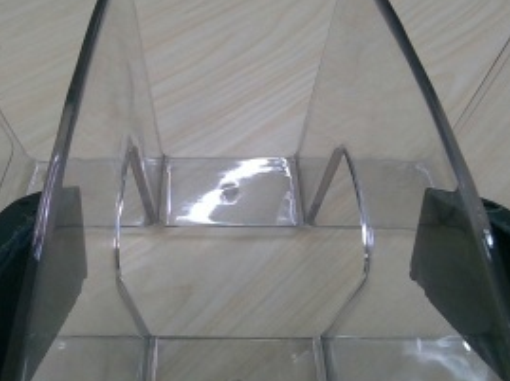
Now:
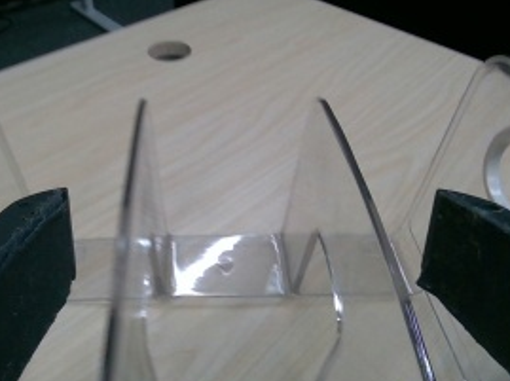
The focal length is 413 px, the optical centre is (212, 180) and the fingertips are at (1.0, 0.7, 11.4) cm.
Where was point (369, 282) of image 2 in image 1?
[400, 214]
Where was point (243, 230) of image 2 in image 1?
[252, 152]
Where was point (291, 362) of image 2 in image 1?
[301, 303]
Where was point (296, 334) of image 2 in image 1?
[309, 271]
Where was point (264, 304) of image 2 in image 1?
[274, 236]
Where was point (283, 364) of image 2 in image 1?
[292, 305]
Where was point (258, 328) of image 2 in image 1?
[266, 263]
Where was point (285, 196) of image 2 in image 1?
[302, 114]
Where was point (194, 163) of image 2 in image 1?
[197, 77]
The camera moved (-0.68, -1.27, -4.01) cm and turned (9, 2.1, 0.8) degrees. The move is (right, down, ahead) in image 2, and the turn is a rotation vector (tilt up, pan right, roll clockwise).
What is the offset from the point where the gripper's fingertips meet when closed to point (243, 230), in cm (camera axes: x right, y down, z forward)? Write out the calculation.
Match in image 1: (252, 152)
Lens distortion: small
Corrected for the turn = (252, 152) rotated by (-9, -2.1, -0.8) degrees = (237, 217)
Parallax in y = 217 − 230 = -13 px
Pixels from centre = 217 − 180 = 37 px
Depth = (focal length × move down − pixels from centre × move ahead) / parallax = (413 × (-1.27) − 37 × (-4.01)) / (-13) = (-524.51 − (-148.37)) / (-13) = -376.14 / (-13) = 28.9 cm
Right of the camera = (x − centre x) × depth / focal length = (243 − 212) × 28.9 / 413 = 2.2 cm
Down from the camera = (y − centre y) × depth / focal length = (230 − 180) × 28.9 / 413 = 3.5 cm
From the fingertips = (right, down, depth) − fingertips = (2.2, 3.5, 28.9) − (1.0, 0.7, 11.4) = (1.2, 2.8, 17.5) cm
Between the fingers? no
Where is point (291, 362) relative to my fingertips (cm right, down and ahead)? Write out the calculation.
Match in image 1: (301, 303)
Lens distortion: small, but the parallax is too slight for a reliable depth
Depth by eye ≈ 22.5 cm
Right of the camera = (x − centre x) × depth / focal length = (291 − 212) × 22.5 / 413 = 4.3 cm
Down from the camera = (y − centre y) × depth / focal length = (362 − 180) × 22.5 / 413 = 9.9 cm
From the fingertips = (right, down, depth) − fingertips = (4.3, 9.9, 22.5) − (1.0, 0.7, 11.4) = (3.3, 9.2, 11.1) cm
Between the fingers? no
